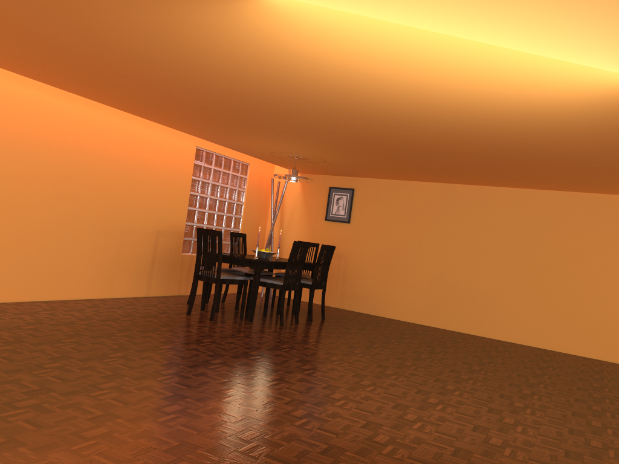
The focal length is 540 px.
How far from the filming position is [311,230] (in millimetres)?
7219

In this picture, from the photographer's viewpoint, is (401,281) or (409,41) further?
(401,281)

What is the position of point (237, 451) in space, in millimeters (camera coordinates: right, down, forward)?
(-273, 829, 2029)

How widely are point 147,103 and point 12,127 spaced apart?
1.10 metres

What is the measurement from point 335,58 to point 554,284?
14.1 feet

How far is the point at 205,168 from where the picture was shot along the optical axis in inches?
248

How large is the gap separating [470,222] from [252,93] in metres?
3.66

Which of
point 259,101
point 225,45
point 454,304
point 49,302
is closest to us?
point 225,45

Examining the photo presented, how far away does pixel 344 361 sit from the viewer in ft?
12.5

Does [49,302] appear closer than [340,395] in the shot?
No

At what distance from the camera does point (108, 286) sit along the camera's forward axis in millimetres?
5224

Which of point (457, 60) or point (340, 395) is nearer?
point (457, 60)

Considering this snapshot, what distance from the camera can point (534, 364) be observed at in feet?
15.6

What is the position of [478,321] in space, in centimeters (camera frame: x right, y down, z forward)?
(193, 102, 611)

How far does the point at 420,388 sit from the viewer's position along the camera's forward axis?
336 centimetres

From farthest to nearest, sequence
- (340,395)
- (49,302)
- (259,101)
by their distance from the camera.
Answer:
(49,302) > (259,101) > (340,395)

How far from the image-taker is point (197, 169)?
20.3 feet

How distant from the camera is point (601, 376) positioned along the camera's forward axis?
4.62 meters

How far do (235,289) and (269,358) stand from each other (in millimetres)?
3534

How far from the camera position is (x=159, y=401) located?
246 cm

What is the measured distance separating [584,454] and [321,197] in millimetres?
5021

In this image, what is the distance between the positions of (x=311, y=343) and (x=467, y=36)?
2.84 metres

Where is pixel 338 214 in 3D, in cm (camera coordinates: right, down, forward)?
(38, -23, 702)
